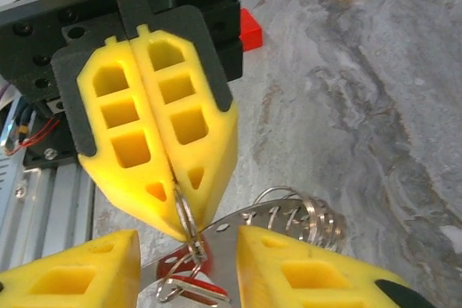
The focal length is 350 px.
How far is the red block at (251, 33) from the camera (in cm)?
49.4
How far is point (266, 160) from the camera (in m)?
0.344
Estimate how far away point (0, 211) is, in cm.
36.0
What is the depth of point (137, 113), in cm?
11.0
